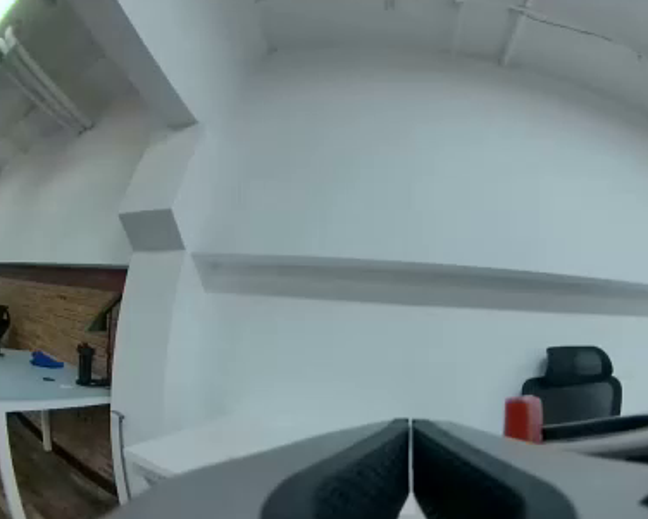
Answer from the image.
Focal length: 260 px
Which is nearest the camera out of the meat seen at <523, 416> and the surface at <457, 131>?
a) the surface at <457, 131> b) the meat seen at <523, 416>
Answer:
b
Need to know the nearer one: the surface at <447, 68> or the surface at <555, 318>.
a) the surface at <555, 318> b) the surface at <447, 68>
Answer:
a
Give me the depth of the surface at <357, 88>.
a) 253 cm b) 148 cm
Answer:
b
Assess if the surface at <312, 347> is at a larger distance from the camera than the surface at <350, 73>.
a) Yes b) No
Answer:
b
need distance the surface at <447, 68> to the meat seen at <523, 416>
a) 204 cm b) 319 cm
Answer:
a
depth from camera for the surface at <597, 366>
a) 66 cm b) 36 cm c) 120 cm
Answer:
a
